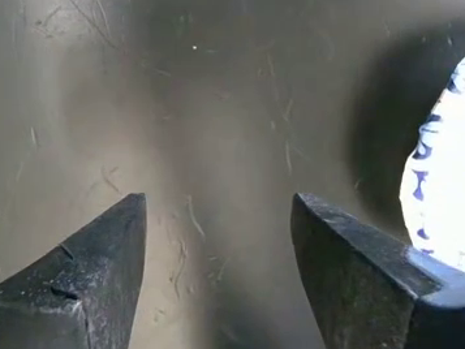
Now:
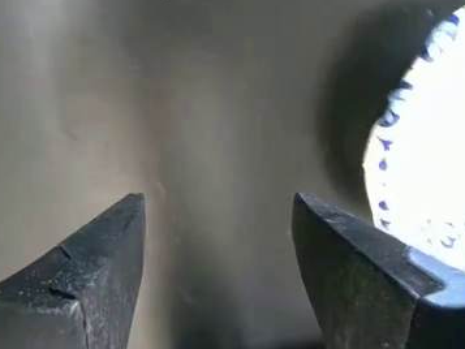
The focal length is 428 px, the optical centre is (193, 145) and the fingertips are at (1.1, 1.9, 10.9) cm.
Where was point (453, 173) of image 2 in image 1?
out of view
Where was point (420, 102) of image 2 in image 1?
[453, 132]
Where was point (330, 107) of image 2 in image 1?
[357, 138]
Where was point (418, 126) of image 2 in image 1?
[452, 156]
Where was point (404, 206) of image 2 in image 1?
[443, 232]
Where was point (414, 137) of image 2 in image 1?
[448, 166]
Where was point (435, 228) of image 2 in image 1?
out of view
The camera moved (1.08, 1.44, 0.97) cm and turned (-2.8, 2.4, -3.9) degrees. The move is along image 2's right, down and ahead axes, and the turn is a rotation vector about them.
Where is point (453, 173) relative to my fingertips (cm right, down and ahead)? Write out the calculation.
Same point in image 1: out of view, so can't triangulate
Depth by eye ≈ 28.8 cm
Right of the camera ≈ 17.7 cm
Down from the camera ≈ 1.9 cm
Offset = (right, down, depth) − fingertips = (17.7, 1.9, 28.8) − (1.1, 1.9, 10.9) = (16.6, 0.0, 17.9) cm
Would the fingertips close on that exact spot? no
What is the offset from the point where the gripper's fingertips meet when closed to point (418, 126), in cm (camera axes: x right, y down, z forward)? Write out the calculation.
Same point in image 1: (452, 156)
Lens distortion: small
Corrected for the turn = (452, 156) rotated by (2.8, -2.4, 3.9) degrees = (427, 152)
Shift in y = 152 − 126 = 26 px
Pixels from centre = 152 − 145 = 7 px
Depth = (focal length × move down − pixels from centre × move ahead) / shift = (428 × 1.44 − 7 × 0.97) / 26 = (616.32 − 6.79) / 26 = 609.53 / 26 = 23.4 cm
Right of the camera = (x − centre x) × depth / focal length = (418 − 193) × 23.4 / 428 = 12.3 cm
Down from the camera = (y − centre y) × depth / focal length = (126 − 145) × 23.4 / 428 = -1.0 cm
Offset = (right, down, depth) − fingertips = (12.3, -1.0, 23.4) − (1.1, 1.9, 10.9) = (11.2, -2.9, 12.5) cm
Would the fingertips close on that exact spot? no
